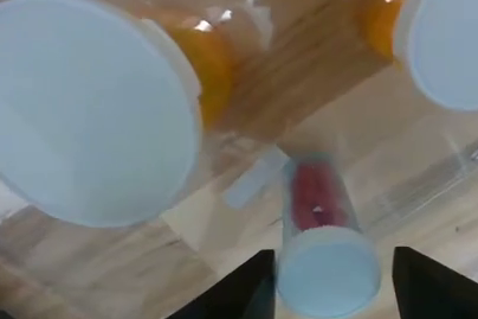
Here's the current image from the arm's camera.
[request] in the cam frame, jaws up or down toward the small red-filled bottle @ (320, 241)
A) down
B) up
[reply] B
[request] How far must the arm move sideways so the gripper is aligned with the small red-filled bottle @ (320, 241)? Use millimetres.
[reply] Left by 5 mm.
